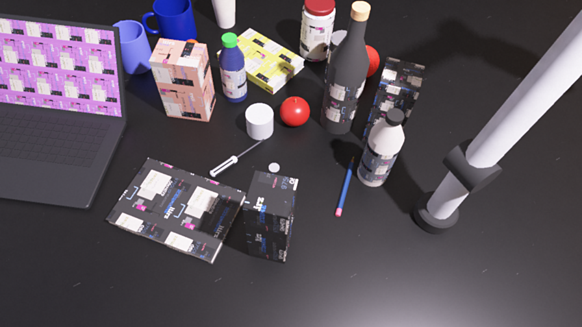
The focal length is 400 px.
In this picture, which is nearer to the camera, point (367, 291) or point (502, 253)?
point (367, 291)

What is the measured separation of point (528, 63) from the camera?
1.05 metres

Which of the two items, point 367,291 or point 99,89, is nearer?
point 367,291

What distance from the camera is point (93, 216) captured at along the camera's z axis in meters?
0.77

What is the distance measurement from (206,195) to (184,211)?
51 mm

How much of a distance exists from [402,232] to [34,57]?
2.714 ft

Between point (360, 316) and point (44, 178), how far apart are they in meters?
0.66

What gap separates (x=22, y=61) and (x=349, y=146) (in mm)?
713

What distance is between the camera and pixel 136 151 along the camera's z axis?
854mm

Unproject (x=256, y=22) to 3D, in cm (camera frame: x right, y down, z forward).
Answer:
(-9.5, -38.4, 109.6)

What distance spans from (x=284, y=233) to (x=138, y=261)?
29.4 centimetres

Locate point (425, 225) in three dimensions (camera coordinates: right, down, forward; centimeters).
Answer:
(25.6, 11.8, 76.5)

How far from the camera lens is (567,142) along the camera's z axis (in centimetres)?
91.3

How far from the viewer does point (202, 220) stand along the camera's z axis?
0.76 m

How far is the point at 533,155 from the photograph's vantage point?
889mm

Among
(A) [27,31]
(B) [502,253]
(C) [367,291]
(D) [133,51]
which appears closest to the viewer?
(C) [367,291]

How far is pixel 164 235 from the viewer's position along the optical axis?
735 mm

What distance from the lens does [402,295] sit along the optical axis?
2.334ft

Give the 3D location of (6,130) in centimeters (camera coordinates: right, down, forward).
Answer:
(-60.2, -7.0, 85.4)

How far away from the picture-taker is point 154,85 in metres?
0.96

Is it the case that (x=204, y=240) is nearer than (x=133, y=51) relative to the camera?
Yes

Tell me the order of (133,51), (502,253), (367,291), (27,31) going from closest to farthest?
(367,291) < (502,253) < (27,31) < (133,51)

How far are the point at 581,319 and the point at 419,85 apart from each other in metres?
0.50
